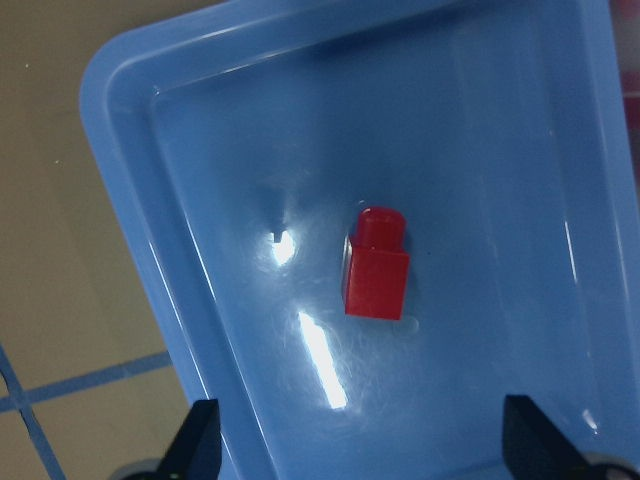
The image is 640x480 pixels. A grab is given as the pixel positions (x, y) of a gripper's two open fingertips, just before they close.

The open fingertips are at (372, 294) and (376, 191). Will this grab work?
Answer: No

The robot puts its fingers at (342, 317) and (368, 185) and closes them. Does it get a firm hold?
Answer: Yes

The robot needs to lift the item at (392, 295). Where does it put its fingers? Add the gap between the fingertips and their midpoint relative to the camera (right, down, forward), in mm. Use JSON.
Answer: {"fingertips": [[327, 250], [419, 261]], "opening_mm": 53, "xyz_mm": [29, 8, 265]}

